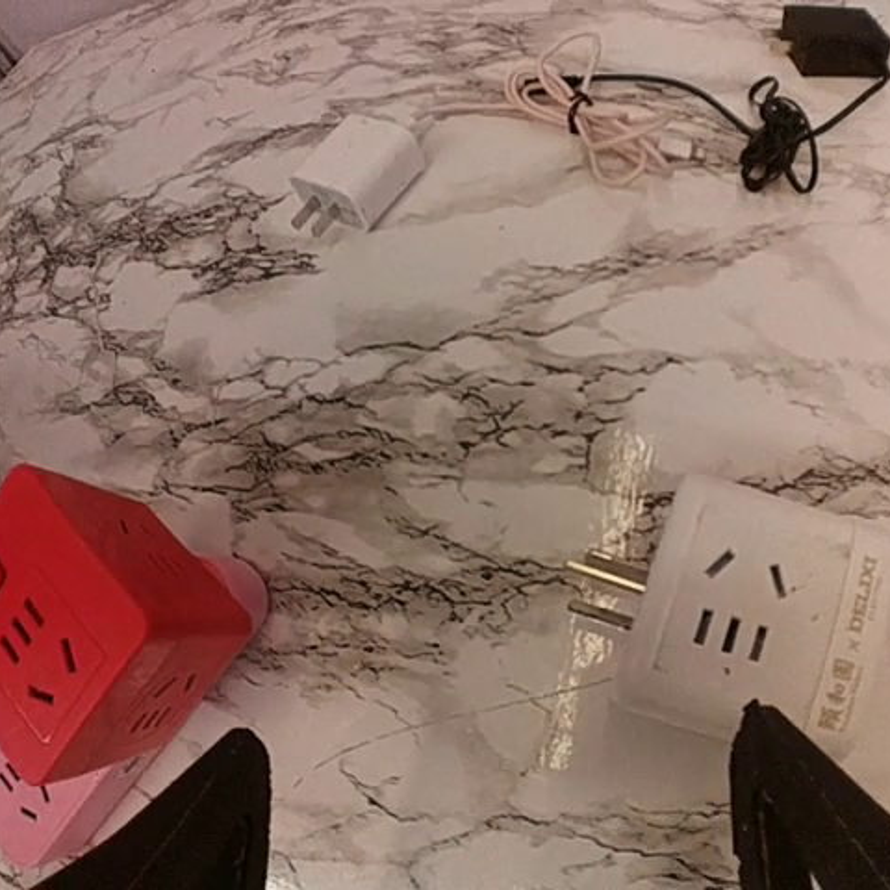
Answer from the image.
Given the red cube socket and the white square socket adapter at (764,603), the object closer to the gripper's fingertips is the white square socket adapter.
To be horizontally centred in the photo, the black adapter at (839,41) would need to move left.
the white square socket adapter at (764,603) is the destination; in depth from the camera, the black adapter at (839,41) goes closer
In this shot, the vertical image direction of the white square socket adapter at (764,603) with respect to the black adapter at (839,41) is down.
